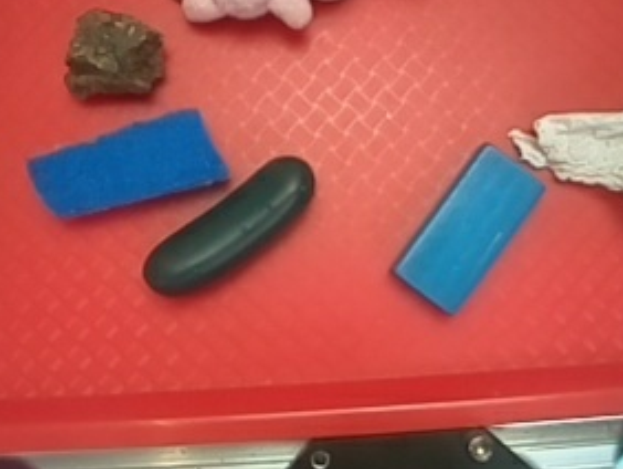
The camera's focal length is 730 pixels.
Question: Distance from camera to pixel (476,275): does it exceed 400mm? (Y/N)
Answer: N.

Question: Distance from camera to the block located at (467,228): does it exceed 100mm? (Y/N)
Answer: Y.

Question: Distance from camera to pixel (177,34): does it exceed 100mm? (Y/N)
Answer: Y.

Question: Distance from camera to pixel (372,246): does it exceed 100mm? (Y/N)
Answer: Y.

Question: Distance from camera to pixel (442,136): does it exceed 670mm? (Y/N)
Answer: N.

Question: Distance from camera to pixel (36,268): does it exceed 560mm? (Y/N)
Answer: N.

